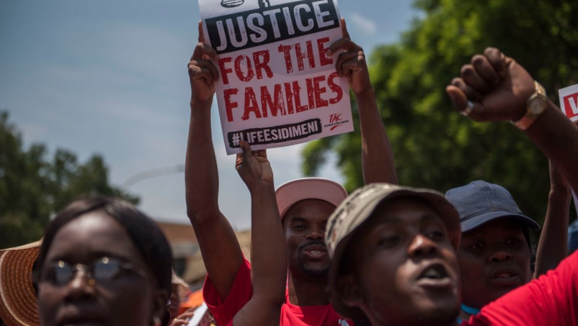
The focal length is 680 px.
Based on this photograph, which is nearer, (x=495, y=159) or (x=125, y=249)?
(x=125, y=249)

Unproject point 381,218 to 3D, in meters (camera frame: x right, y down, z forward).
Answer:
(0.31, 0.19, 2.30)

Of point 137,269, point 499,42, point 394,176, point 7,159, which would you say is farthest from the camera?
point 7,159

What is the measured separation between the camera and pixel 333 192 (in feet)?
11.7

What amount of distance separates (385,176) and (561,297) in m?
1.02

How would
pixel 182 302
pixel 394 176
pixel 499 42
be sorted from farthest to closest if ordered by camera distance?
pixel 499 42 > pixel 182 302 > pixel 394 176

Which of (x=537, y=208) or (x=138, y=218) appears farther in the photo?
(x=537, y=208)

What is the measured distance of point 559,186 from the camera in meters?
3.15

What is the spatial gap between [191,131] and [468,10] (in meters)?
11.8

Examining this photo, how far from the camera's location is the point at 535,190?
41.1 ft

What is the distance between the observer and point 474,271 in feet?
9.96

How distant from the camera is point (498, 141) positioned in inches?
513

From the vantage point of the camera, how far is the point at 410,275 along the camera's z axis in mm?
2150

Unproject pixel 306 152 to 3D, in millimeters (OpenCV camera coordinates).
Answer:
(599, -364, 22844)

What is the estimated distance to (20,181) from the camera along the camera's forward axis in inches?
1304

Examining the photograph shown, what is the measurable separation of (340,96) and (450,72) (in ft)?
40.2

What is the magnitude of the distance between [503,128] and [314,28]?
10325mm

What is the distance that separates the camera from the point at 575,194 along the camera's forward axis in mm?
2272

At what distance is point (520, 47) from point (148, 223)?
11080 mm

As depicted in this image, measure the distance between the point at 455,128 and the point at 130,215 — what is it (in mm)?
12610

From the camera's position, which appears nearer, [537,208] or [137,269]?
[137,269]

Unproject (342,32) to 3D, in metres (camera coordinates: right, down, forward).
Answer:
(0.25, -0.61, 3.19)

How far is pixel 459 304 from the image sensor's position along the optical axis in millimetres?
2150
